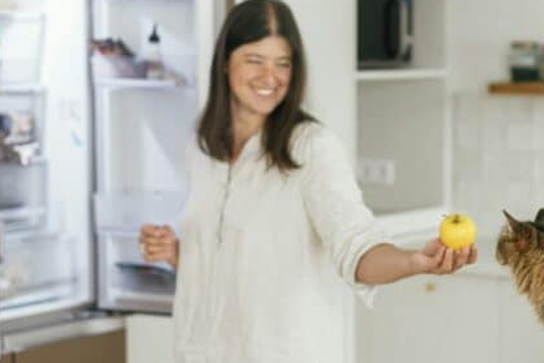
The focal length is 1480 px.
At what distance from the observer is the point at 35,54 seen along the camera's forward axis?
12.0 ft

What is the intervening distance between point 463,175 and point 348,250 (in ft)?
7.11

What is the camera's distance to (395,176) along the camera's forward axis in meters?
4.94

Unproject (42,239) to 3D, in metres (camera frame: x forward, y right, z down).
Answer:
(3.72, -0.57, 0.14)

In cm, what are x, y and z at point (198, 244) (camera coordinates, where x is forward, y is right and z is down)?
(294, -14, 13)

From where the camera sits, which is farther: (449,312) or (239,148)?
(449,312)

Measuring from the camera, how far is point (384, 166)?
195 inches

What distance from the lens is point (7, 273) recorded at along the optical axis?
3.64 metres

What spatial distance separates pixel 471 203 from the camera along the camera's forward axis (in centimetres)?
483

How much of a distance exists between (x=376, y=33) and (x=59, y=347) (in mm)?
1663

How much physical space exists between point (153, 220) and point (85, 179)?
9.9 inches

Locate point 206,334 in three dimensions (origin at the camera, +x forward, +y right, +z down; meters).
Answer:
(2.91, -0.13, 0.30)

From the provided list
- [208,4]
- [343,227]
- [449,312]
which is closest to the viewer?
[343,227]

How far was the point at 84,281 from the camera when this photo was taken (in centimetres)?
374

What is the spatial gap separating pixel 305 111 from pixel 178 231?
1.53ft

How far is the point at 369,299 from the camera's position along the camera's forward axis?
2855mm

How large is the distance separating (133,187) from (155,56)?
34cm

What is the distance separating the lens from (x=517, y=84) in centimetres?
458

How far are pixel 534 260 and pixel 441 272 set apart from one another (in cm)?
33

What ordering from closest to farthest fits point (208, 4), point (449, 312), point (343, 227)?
1. point (343, 227)
2. point (208, 4)
3. point (449, 312)

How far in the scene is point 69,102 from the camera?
147 inches

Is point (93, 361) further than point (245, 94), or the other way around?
point (93, 361)

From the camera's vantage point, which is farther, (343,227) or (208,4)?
(208,4)
